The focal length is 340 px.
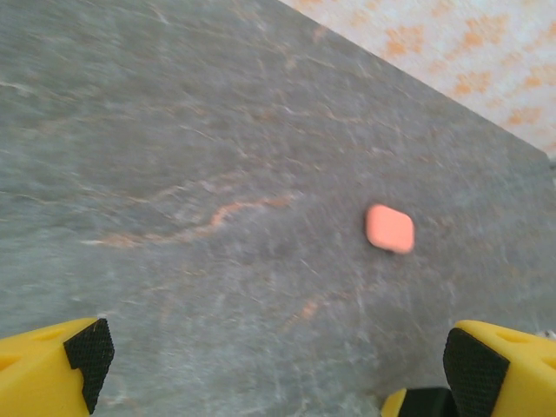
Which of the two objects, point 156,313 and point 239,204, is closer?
point 156,313

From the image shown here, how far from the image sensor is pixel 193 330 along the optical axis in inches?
9.77

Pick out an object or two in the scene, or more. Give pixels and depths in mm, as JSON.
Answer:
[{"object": "small coral-pink rounded case", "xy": [389, 227], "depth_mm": 353}]

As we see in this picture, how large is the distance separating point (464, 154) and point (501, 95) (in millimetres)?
118

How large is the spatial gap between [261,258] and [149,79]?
0.584 feet

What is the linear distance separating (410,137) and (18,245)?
0.431 meters

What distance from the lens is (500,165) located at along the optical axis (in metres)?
0.555

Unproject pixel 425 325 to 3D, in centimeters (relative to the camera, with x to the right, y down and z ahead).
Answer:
(16.4, 12.5, 36.7)

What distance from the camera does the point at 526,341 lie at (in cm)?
7.6

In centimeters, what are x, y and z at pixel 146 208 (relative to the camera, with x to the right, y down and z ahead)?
(-9.5, 0.0, 25.6)

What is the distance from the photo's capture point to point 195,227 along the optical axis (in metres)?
0.271

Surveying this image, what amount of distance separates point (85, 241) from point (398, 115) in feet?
1.288

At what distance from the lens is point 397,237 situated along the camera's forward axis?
1.165 ft

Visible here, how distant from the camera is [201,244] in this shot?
26.9 cm

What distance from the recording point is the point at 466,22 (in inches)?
16.19

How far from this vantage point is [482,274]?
1.464 ft

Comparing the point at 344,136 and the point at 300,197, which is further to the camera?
the point at 344,136

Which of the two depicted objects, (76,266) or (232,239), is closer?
(76,266)
